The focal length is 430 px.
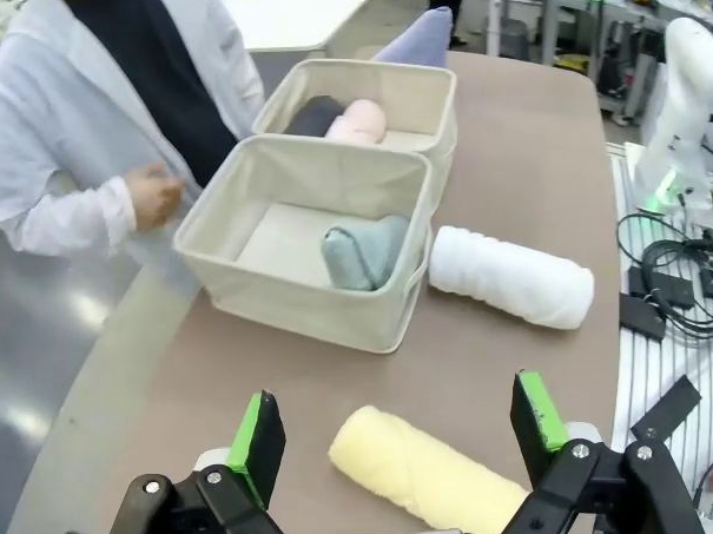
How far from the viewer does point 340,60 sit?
26.97 inches

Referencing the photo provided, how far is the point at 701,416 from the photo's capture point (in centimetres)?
52.5

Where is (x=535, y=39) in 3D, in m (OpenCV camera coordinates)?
(1.329, -1.688, 2.666)

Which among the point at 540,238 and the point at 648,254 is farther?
the point at 648,254

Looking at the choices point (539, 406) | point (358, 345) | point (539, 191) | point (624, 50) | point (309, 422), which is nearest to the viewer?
point (539, 406)

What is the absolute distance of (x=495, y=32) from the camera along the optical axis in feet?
6.290

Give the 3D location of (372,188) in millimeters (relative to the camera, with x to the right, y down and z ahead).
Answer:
(23, -111, 596)

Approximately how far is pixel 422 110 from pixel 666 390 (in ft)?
2.148

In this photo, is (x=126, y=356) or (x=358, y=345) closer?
(x=358, y=345)

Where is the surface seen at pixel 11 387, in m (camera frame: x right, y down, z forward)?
(-1.646, 0.569, 1.499)

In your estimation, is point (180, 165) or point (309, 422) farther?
point (180, 165)

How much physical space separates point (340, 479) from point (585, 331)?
363mm

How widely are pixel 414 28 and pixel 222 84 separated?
15.51 inches

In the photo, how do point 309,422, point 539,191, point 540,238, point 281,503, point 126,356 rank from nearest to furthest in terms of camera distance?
point 281,503 → point 309,422 → point 540,238 → point 539,191 → point 126,356

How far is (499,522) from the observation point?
0.332 meters

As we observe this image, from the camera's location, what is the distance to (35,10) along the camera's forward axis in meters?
0.369

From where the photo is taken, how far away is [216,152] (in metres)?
0.699

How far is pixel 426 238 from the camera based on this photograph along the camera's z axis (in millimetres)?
537

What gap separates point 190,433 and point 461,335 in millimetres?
369

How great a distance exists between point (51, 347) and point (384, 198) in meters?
1.840

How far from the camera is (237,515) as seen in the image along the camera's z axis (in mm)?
79

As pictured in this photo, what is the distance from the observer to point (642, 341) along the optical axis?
2.065ft

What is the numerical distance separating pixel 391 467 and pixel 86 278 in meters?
2.008
